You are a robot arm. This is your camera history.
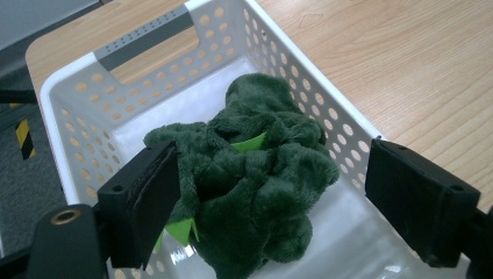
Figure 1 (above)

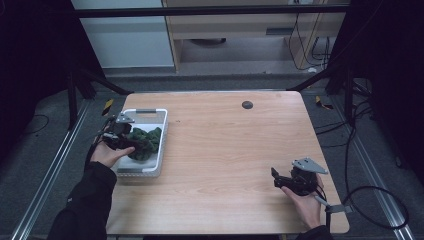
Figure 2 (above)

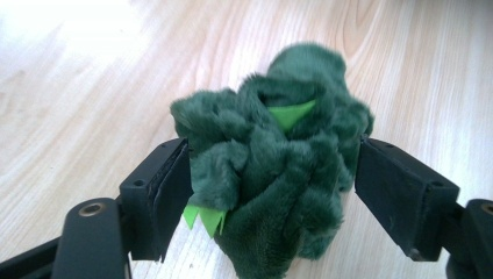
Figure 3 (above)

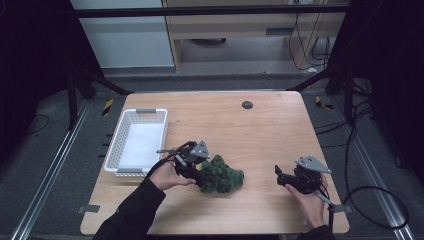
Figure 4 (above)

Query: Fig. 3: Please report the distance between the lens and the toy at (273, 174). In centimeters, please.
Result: 11.2 cm from the camera.
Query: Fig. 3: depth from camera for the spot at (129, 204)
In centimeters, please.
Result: 6.7 cm, roughly.
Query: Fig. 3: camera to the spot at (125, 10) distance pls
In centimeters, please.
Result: Around 25.2 cm.
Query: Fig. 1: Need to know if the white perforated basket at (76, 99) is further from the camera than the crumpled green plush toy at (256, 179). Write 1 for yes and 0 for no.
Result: 1
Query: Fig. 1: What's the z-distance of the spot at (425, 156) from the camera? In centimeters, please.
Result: I'd estimate 20.7 cm.
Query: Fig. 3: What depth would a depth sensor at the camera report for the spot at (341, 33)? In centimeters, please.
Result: It's about 23.3 cm away.
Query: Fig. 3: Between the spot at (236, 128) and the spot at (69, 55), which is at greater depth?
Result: Probably the spot at (69, 55).
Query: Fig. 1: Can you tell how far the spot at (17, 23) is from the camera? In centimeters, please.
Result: Depth: 106.5 cm.
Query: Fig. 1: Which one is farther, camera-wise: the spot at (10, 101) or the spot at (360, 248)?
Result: The spot at (10, 101) is further.
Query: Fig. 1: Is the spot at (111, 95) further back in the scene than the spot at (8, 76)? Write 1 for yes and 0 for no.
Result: 0
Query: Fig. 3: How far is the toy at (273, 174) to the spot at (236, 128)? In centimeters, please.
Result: Looks like 2.8 cm.
